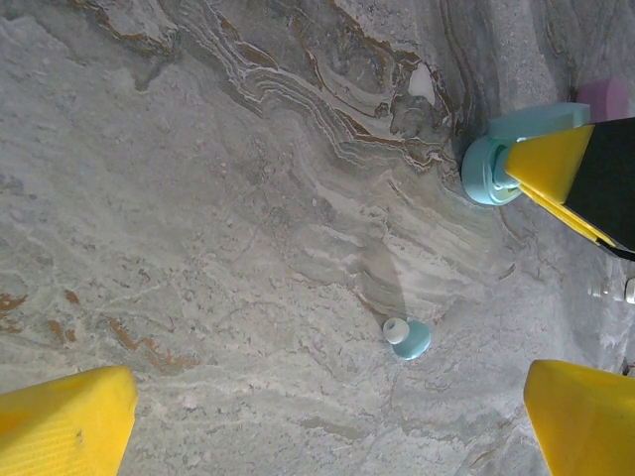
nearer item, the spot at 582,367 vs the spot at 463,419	the spot at 582,367
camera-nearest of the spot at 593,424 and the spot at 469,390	the spot at 593,424
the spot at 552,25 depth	28.1 centimeters
